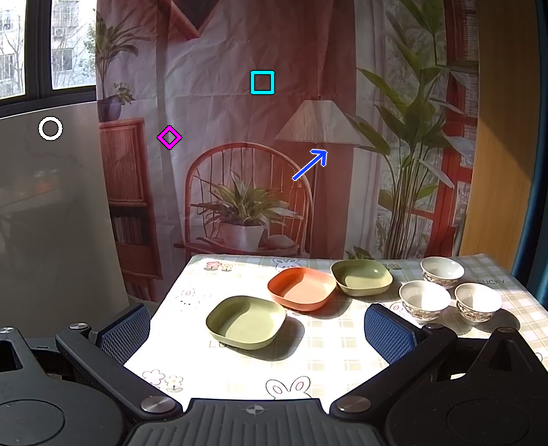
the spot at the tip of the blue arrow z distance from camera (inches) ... 34.1
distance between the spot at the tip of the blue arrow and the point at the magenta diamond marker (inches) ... 17.6
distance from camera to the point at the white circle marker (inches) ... 36.3
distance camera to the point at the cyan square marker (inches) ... 32.4
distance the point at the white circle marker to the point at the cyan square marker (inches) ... 29.4
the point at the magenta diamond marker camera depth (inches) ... 36.2
